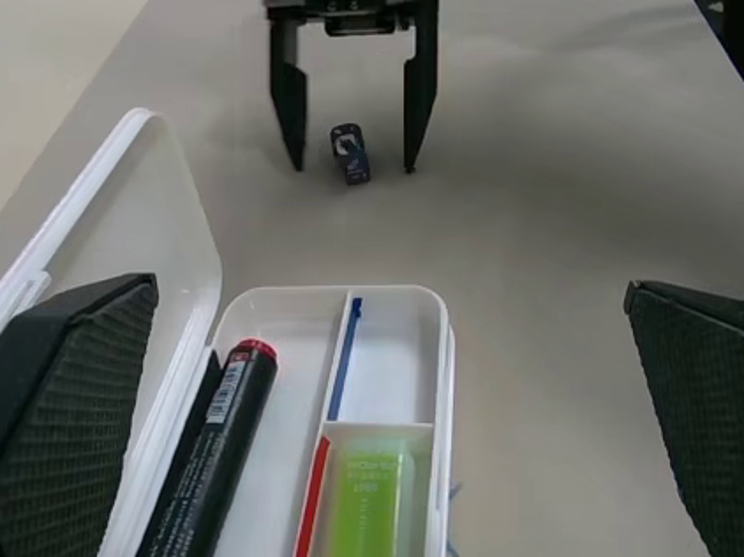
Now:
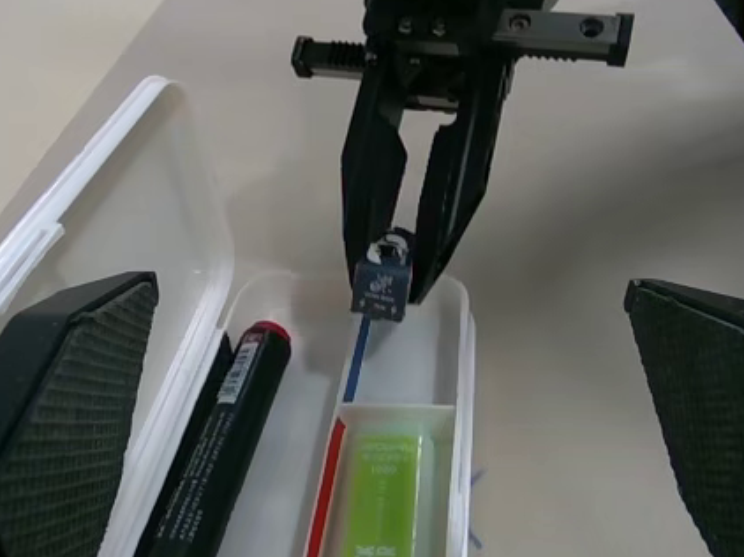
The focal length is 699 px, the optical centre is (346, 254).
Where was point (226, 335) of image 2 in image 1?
[214, 352]
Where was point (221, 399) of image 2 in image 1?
[210, 418]
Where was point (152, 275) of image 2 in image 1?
on the gripper
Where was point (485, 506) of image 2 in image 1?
[464, 518]
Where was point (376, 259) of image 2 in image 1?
moved
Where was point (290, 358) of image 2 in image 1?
[276, 374]
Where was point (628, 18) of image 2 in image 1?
moved
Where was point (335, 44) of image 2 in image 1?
moved
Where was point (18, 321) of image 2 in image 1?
on the gripper
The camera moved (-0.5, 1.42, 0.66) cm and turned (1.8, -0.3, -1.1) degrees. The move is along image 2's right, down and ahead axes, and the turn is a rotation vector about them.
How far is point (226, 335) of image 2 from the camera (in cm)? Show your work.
Match in image 1: (214, 352)
Lens distortion: small
With the camera's turn undone = (214, 352) rotated by (-1.8, 0.3, 1.1) degrees = (215, 372)
Disparity in y = 372 - 335 = 37 px
Pixels from centre = 372 - 254 = 118 px
Depth = (focal length * move down - pixels from centre * move ahead) / disparity = (699 * 1.42 - 118 * 0.66) / 37 = (992.58 - 77.88) / 37 = 914.7 / 37 = 24.7 cm
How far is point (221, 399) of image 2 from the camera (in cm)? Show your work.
Match in image 1: (210, 418)
Lens distortion: small
With the camera's turn undone = (210, 418) rotated by (-1.8, 0.3, 1.1) degrees = (209, 439)
Disparity in y = 439 - 399 = 40 px
Pixels from centre = 439 - 254 = 185 px
Depth = (focal length * move down - pixels from centre * move ahead) / disparity = (699 * 1.42 - 185 * 0.66) / 40 = (992.58 - 122.1) / 40 = 870.48 / 40 = 21.8 cm
